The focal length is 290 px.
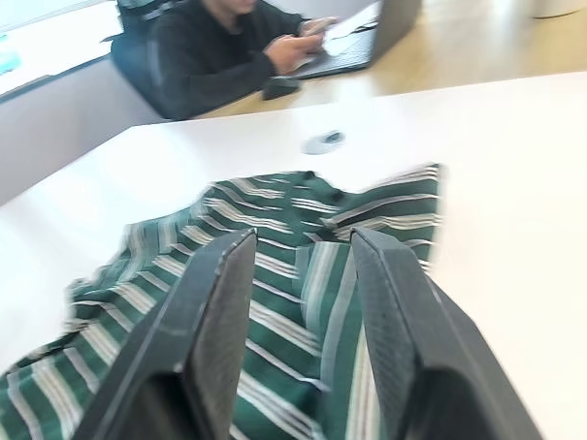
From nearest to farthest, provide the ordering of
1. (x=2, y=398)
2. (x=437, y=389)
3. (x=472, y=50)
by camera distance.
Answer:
1. (x=437, y=389)
2. (x=2, y=398)
3. (x=472, y=50)

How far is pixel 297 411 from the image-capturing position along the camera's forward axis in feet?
0.434

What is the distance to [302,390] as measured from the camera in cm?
13.8

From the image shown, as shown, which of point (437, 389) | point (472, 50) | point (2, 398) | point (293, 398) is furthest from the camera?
point (472, 50)

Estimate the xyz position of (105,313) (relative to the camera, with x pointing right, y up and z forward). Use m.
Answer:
(-0.150, -0.075, 0.234)

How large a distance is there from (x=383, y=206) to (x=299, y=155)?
158 millimetres

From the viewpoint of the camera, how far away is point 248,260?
0.087 meters

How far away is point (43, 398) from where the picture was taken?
0.190 meters

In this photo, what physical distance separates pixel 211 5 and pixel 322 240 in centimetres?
87.3

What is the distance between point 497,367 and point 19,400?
0.282 meters

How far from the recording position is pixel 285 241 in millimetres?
222

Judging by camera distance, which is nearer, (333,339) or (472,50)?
(333,339)

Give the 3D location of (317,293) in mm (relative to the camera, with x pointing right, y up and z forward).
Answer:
(14, -42, 168)

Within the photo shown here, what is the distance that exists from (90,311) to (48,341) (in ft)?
0.126

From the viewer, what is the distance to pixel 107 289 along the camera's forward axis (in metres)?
0.255

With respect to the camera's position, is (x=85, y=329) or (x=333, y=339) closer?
(x=333, y=339)

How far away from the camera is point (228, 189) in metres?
0.297

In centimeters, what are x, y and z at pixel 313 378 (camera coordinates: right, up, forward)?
(1.0, -7.7, 14.0)

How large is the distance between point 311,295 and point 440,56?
16.80 inches

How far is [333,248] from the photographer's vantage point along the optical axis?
0.185 metres

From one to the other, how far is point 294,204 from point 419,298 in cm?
19.5

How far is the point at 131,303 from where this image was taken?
232 millimetres
